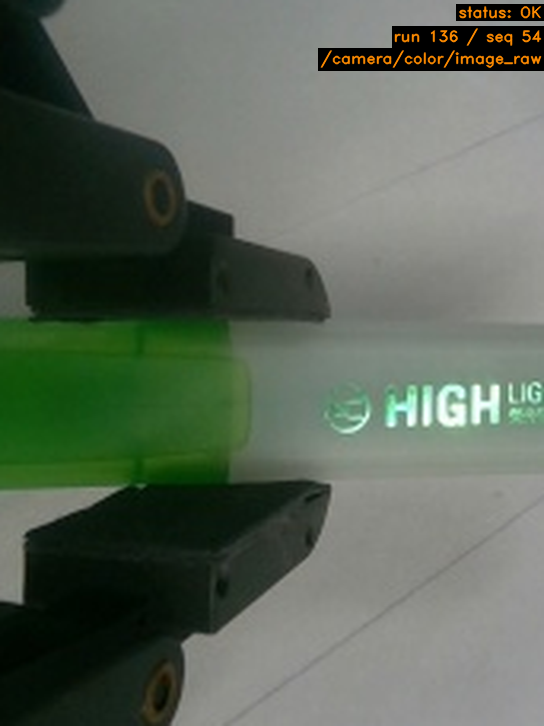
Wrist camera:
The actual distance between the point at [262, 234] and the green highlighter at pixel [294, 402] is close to 77 millimeters.
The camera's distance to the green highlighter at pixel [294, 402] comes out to 91 millimeters.
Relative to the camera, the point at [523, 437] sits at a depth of 100 millimeters.
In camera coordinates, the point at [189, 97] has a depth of 154 millimeters.
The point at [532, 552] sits 179 millimeters from the camera.
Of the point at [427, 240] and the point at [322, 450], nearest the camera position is the point at [322, 450].
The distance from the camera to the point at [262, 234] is 160 millimeters.
